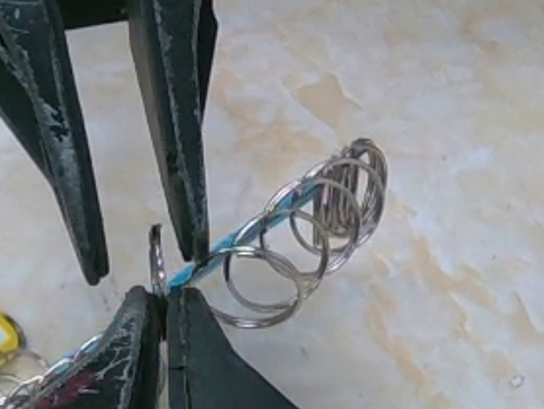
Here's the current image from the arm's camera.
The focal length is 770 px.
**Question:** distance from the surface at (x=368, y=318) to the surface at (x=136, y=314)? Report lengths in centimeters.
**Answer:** About 19.8 cm

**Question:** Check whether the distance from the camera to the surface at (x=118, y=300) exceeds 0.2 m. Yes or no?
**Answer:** Yes

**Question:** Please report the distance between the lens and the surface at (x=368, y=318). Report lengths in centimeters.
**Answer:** About 31.1 cm

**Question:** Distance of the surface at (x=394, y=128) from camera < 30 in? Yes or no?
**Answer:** Yes

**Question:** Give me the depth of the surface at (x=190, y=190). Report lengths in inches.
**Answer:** About 5.9 in

